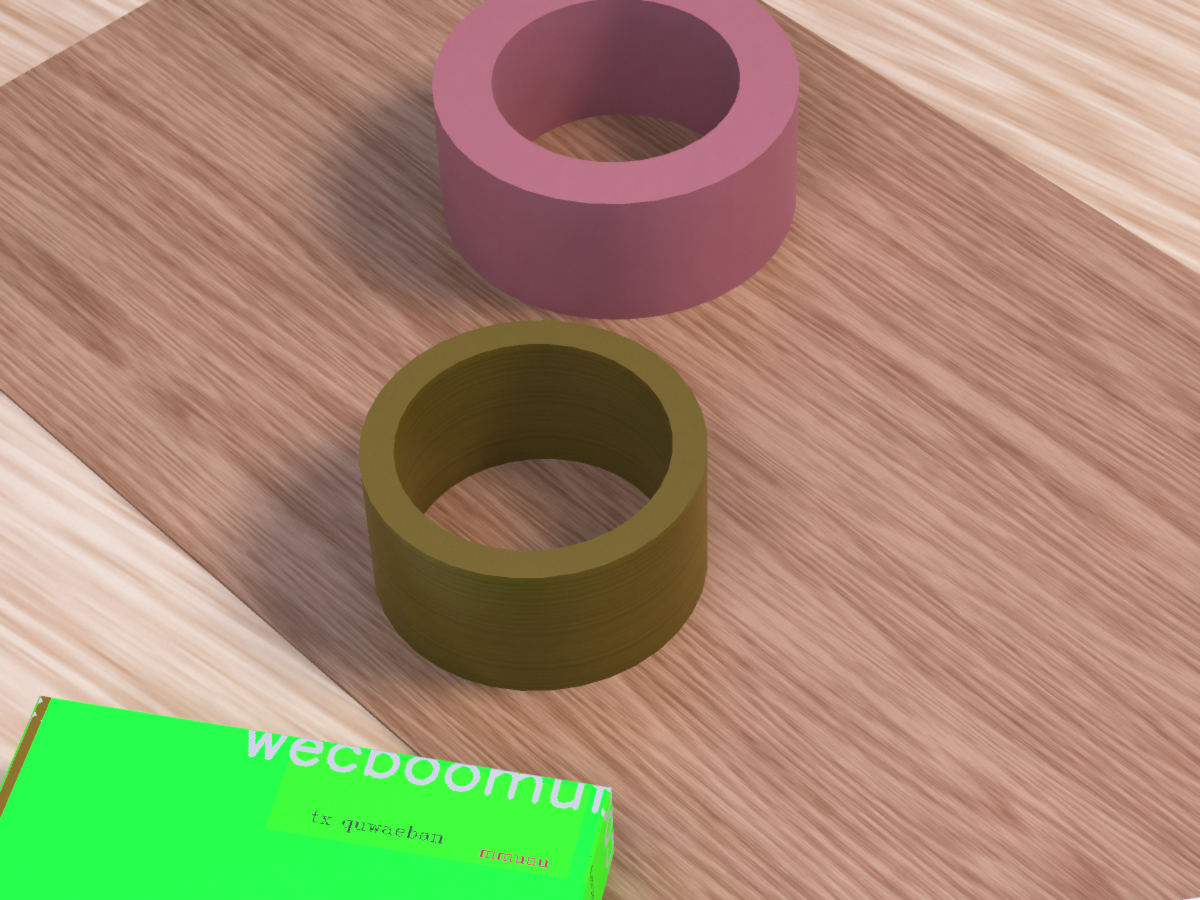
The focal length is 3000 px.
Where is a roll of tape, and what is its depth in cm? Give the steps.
Location: (617, 211)
Edge pixels: (439, 160), (796, 160)
Size in pixels = 796 - 439 = 357 px
Real size ~ 10.9 cm
Depth = focal length * real size / size in pixels = 3000 * 10.9 / 357 = 91.6 cm
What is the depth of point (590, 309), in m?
0.911
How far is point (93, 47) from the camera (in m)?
1.006
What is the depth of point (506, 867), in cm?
74.4
